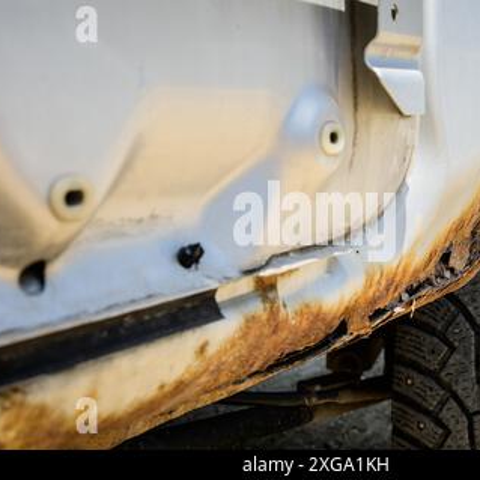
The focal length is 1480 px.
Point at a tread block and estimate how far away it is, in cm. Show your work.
Location: (419, 387)
Edge pixels: (396, 367), (443, 402)
Size in pixels = sqrt((443 - 396)^2 + (402 - 367)^2) = 59 px
True size ≈ 3.6 cm
Distance = focal length * true size / size in pixels = 1480 * 3.6 / 59 = 90.3 cm
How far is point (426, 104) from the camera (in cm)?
72.0
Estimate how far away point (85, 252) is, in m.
0.60
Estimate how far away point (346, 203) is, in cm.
70.8
